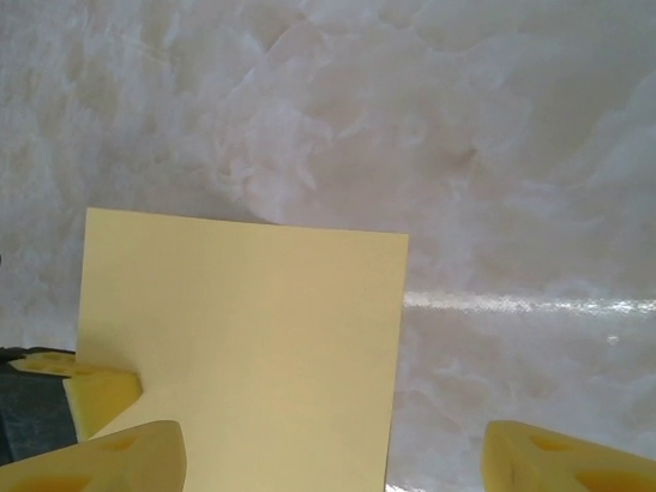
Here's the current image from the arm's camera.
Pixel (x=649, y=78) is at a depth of 6 in.
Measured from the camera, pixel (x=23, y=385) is 9 in away.
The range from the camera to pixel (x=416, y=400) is 8 in.
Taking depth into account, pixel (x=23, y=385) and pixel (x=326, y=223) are 7 in apart.
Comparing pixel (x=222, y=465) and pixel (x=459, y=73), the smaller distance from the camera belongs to pixel (x=459, y=73).
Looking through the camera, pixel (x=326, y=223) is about 10 in away.
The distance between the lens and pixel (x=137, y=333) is 10 in.
